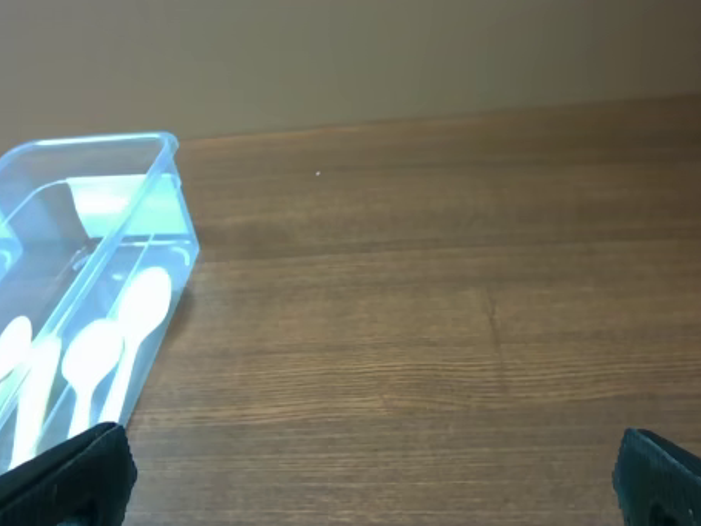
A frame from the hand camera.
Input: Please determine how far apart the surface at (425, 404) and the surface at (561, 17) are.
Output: 43.5 cm
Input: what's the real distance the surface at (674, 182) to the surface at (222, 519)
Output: 45.0 cm
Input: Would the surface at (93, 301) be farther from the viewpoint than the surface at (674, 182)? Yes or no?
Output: no
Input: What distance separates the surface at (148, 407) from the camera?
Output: 31.4 cm
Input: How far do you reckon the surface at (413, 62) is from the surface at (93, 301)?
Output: 39.0 cm
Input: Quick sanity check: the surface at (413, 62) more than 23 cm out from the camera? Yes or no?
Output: yes
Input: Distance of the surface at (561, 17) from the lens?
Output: 50.7 cm
